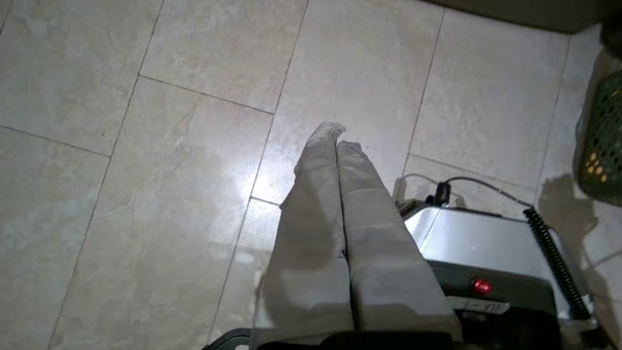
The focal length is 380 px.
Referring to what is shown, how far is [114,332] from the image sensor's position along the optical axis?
876 mm

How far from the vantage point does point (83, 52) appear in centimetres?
90.7

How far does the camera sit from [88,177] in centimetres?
89.3

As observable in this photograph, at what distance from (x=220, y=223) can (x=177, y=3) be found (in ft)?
1.851

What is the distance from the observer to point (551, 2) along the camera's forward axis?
0.861 meters

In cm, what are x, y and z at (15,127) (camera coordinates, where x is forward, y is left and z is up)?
(88.7, 72.4, 11.7)

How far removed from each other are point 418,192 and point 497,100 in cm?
31.5

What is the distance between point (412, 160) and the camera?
0.944 meters

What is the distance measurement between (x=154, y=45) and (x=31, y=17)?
0.316 meters

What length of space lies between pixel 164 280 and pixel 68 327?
9.72 inches

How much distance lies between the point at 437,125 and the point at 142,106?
73.6 cm

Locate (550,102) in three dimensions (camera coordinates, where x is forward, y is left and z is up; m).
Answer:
(0.978, -0.616, 0.187)

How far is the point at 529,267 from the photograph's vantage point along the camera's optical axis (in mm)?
684

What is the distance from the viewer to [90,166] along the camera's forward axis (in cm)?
89.5

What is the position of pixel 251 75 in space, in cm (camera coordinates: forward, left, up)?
(93.0, 15.0, 24.9)

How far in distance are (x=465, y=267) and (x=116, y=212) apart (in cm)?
77.9

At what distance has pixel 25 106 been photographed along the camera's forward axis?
2.923ft

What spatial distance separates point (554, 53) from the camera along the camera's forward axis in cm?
98.8
